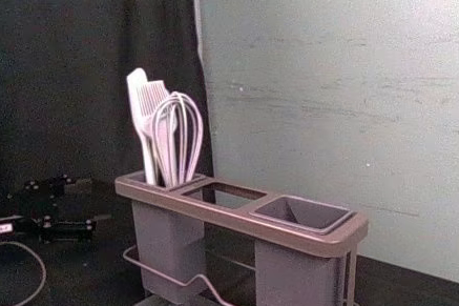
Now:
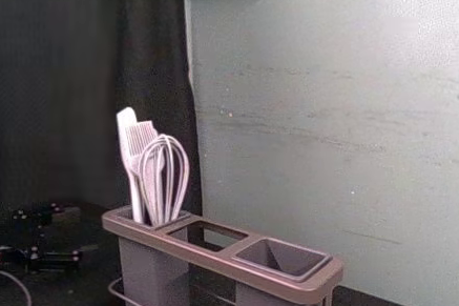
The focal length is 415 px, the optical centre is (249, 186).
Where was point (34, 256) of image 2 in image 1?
[47, 224]
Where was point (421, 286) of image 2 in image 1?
[439, 259]
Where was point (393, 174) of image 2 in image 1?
[410, 144]
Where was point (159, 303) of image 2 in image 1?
[175, 267]
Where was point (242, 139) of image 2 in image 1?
[253, 114]
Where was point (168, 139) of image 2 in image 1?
[181, 97]
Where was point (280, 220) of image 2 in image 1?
[294, 195]
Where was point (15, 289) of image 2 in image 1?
[29, 261]
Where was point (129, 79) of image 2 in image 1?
[138, 54]
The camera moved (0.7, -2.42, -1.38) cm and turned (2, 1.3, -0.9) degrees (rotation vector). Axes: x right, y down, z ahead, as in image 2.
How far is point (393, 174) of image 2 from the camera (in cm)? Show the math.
Same point in image 1: (410, 144)
Lens distortion: small
With the camera's turn undone = (410, 144) rotated by (-2, -1.3, 0.9) degrees = (399, 161)
Disparity in y = 161 - 174 = -13 px
Pixels from centre = 161 - 186 = -25 px
Depth = (focal length * move down - pixels from centre * move ahead) / disparity = (415 * (-2.42) - (-25) * (-1.38)) / (-13) = (-1004.3 - 34.5) / (-13) = -1038.8 / (-13) = 79.9 cm
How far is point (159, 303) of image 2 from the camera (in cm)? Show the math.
Same point in image 1: (175, 267)
Lens distortion: small
With the camera's turn undone = (175, 267) rotated by (-2, -1.3, 0.9) degrees = (163, 281)
Disparity in y = 281 - 303 = -22 px
Pixels from centre = 281 - 186 = 95 px
Depth = (focal length * move down - pixels from centre * move ahead) / disparity = (415 * (-2.42) - 95 * (-1.38)) / (-22) = (-1004.3 - (-131.1)) / (-22) = -873.2 / (-22) = 39.7 cm
